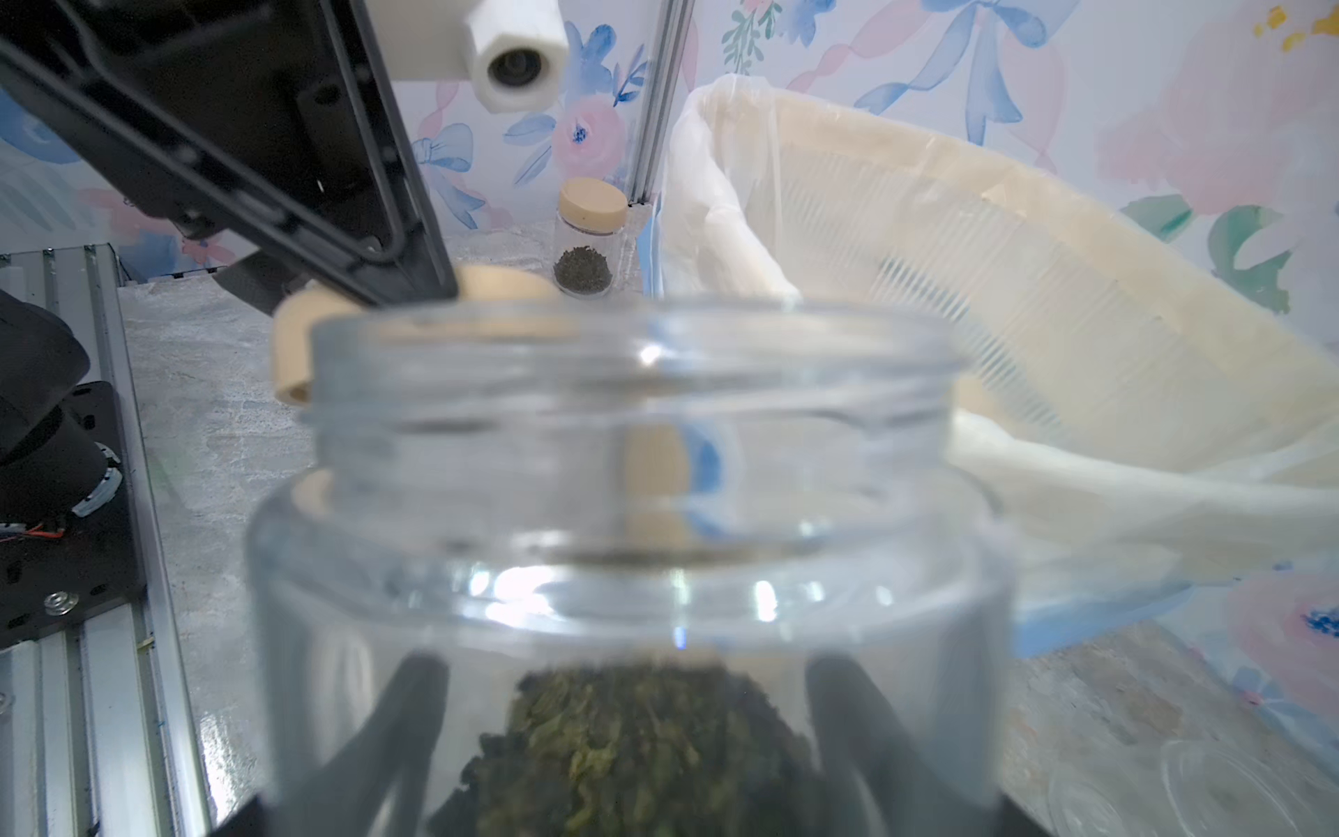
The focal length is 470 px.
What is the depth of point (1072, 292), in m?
0.265
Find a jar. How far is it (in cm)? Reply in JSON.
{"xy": [760, 687], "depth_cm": 28.1}
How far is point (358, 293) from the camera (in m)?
0.104
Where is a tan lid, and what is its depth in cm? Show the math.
Position in the image: (593, 204)
Opposite edges: (559, 197), (626, 213)
Size in pixels = sqrt((626 - 559)^2 + (213 - 197)^2) = 69 px
True size ≈ 7.9 cm
Distance from the camera = focal length * true size / size in pixels = 470 * 7.9 / 69 = 53.8 cm
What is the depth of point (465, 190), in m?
0.699
